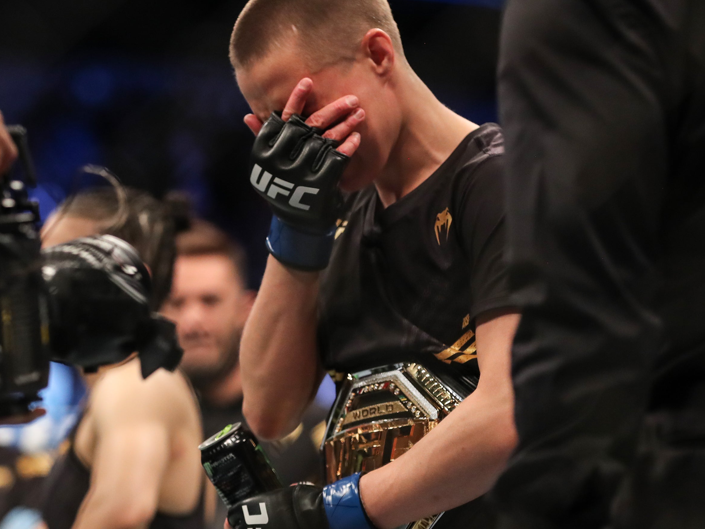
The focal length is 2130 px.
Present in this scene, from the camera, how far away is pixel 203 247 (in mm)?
5526

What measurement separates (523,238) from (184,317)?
12.5ft

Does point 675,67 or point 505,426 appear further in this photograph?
point 505,426

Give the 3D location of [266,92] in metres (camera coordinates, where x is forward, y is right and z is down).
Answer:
(2.82, -0.11, -0.23)

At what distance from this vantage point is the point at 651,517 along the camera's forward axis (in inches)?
64.5

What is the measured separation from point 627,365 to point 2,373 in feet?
2.64

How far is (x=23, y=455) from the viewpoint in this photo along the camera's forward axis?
18.6 ft

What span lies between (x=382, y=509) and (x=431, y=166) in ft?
1.69

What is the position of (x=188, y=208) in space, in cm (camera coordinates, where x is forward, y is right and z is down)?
(509, -39, -13)

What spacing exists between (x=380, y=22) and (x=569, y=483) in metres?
1.45

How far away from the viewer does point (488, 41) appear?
7429 mm

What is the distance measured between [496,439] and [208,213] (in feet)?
18.6

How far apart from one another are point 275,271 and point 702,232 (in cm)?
130

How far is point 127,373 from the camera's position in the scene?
483 cm

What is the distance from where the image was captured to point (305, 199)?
264cm

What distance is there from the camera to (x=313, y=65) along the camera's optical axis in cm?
277

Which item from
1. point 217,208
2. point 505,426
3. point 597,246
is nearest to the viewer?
point 597,246

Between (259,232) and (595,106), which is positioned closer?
(595,106)

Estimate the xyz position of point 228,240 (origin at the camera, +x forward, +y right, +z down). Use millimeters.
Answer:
(5734, -335, -65)

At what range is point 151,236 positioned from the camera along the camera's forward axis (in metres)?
4.69

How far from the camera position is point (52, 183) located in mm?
6955

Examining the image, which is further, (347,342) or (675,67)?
(347,342)

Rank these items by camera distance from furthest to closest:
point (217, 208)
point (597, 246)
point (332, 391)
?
1. point (217, 208)
2. point (332, 391)
3. point (597, 246)
